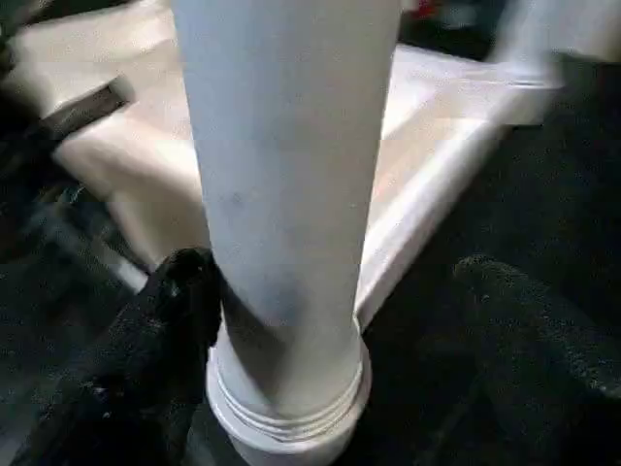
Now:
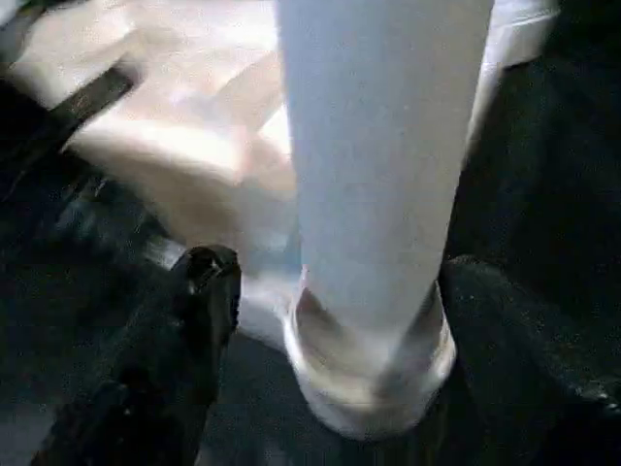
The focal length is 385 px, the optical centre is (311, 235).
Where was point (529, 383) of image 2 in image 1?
on the gripper
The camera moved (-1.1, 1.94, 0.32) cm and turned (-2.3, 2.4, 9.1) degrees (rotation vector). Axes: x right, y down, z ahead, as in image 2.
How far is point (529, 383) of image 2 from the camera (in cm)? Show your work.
Same point in image 1: it moves with the camera, so can't triangulate
Depth by eye: about 6.6 cm
